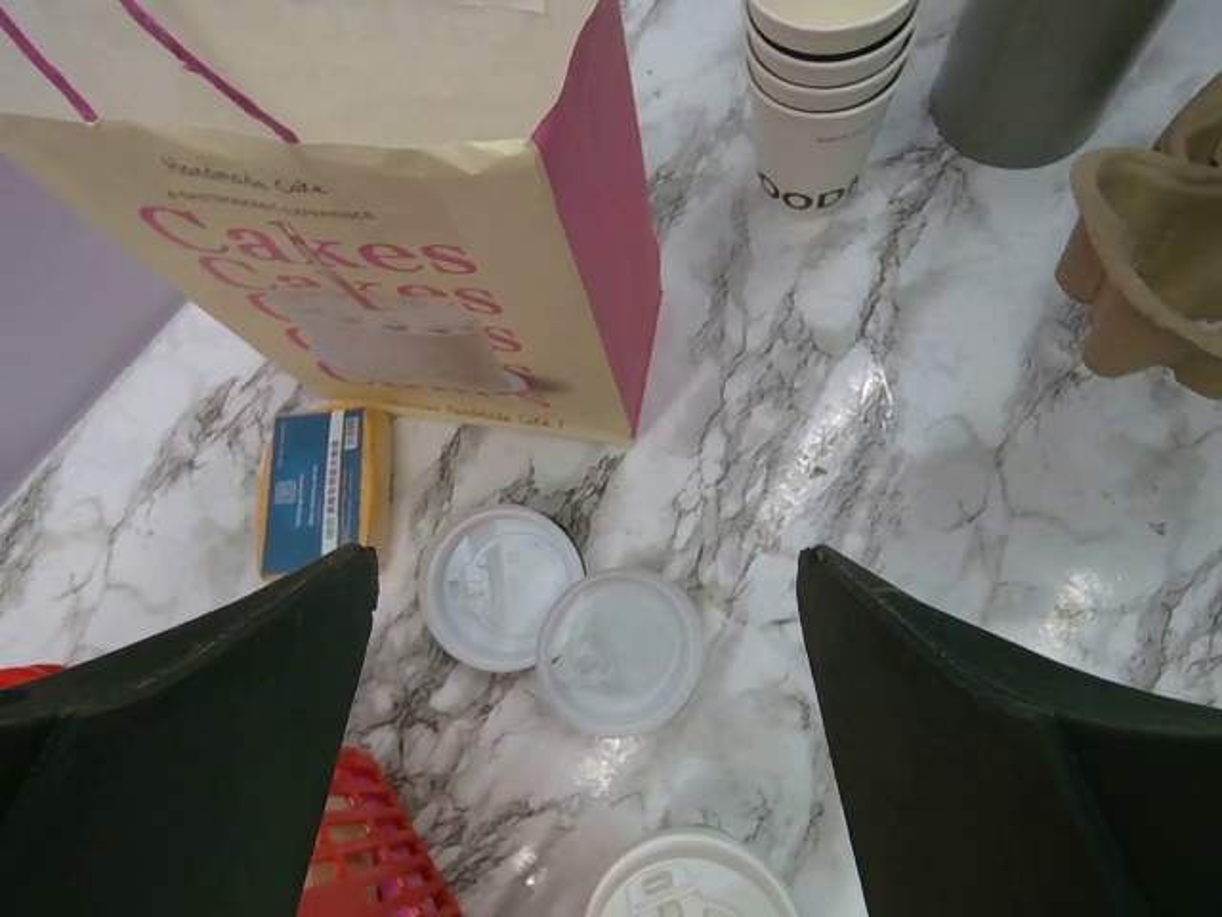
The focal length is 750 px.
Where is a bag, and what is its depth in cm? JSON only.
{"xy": [396, 190], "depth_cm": 23.5}
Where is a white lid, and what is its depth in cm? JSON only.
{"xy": [621, 640], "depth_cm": 41.0}
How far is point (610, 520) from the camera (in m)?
0.45
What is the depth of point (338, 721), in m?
0.13
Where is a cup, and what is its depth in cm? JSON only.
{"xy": [812, 153], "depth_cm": 41.8}
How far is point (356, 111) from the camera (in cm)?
34.3
